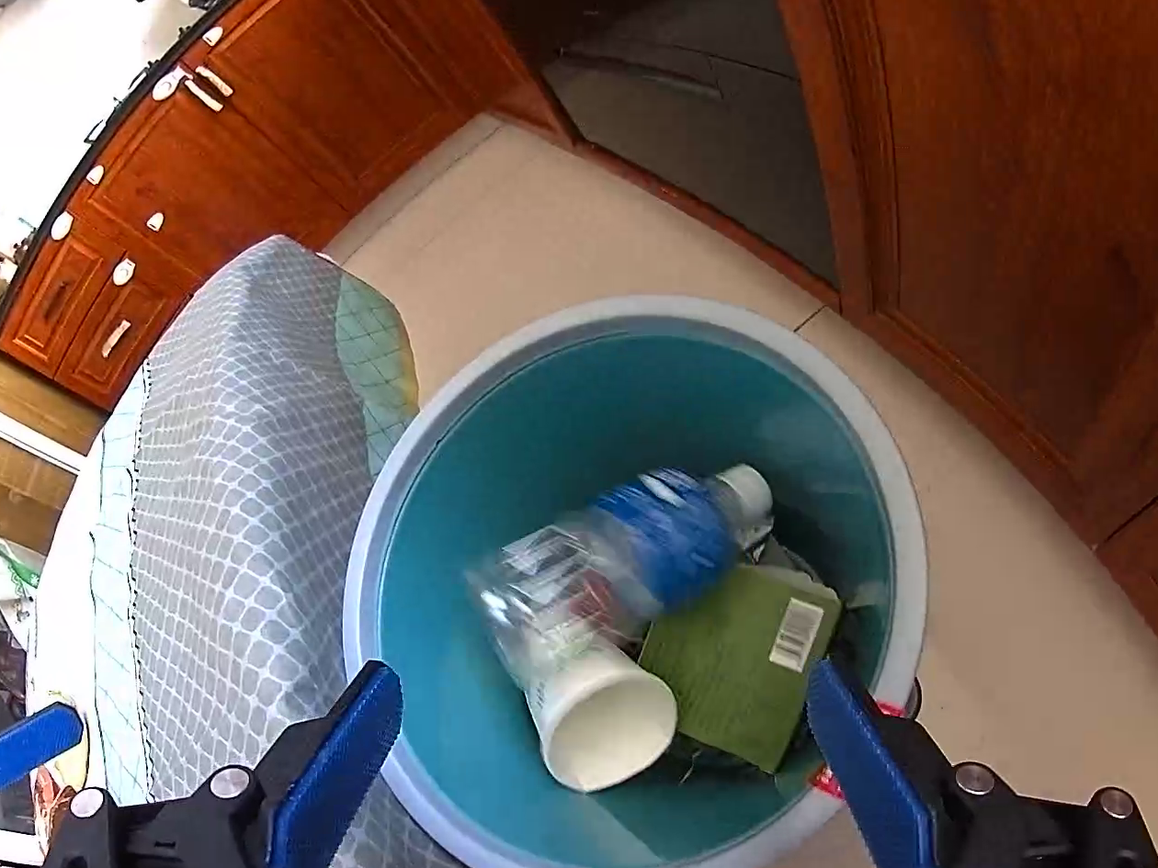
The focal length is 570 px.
If the camera turned toward the bin at (902, 511) and badly overshot, from which edge of the view would the bin at (902, 511) leave, right or left?
[A] right
[B] left
B
Turning the camera which way, right or left, would succeed in moving the bin at (902, 511) toward the centre of the frame?
[A] left
[B] right
B
If this photo were flipped upside down, would the cup appear above the bottle at (660, 548)?
[A] no
[B] yes
B
